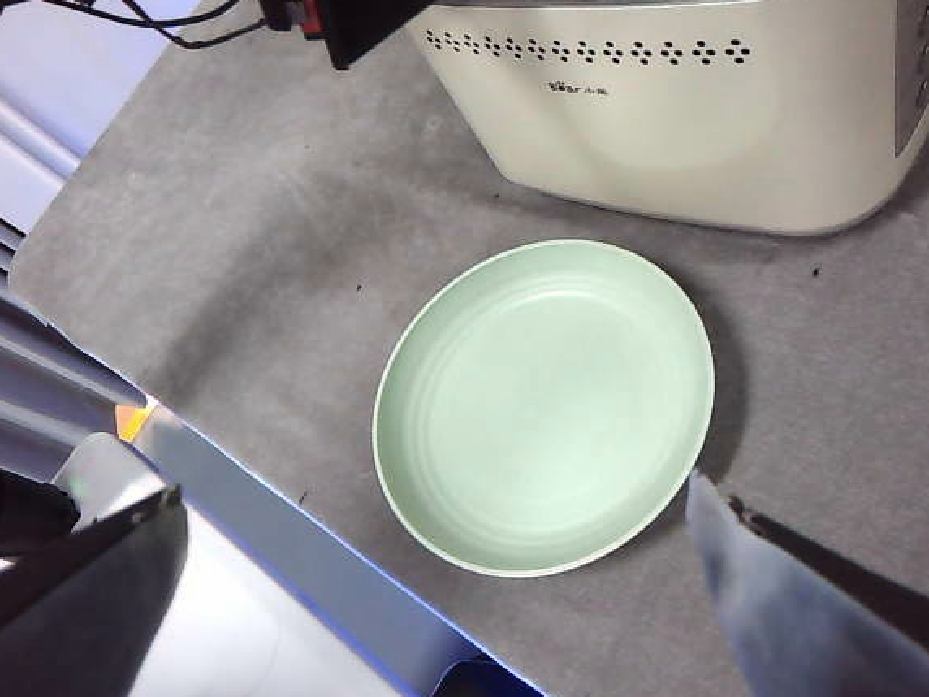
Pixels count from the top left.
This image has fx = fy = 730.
1. Relative to the gripper, how far over to the left or right is the plate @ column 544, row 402? [mm] Reply in plain English.
57 millimeters to the right to line up with the plate.
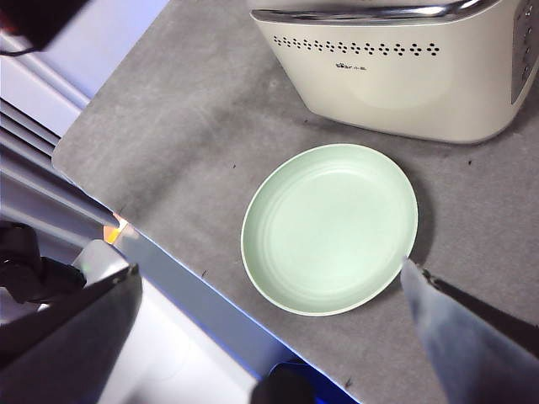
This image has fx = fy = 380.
2. Relative to the gripper, how far over to the left or right is the mint-green plate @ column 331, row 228? [mm] Reply in plain English.
61 millimeters to the right to line up with the mint-green plate.
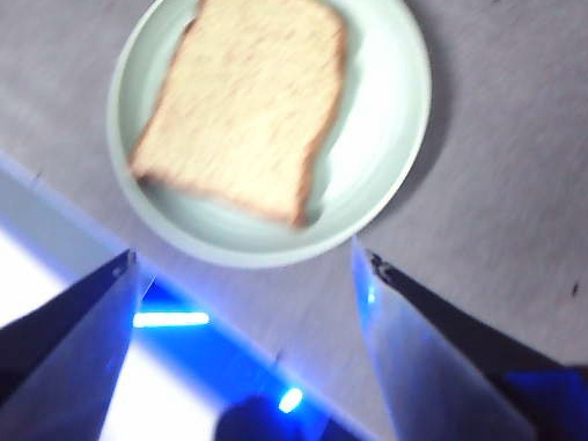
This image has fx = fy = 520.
3. Relative to the gripper, how far over to the left or right is the plate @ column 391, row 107? [mm] Reply in plain English.
82 millimeters to the right to line up with the plate.
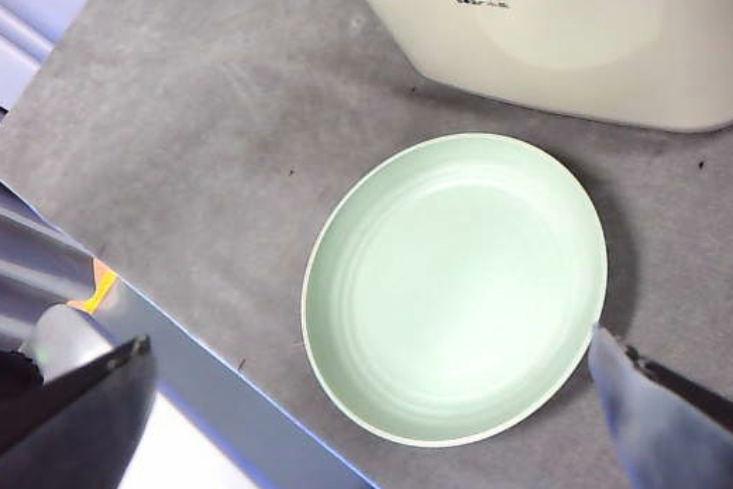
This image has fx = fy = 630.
4. Relative to the gripper, how far over to the left or right is the toaster? [mm] Reply in plain English.
93 millimeters to the right to line up with the toaster.
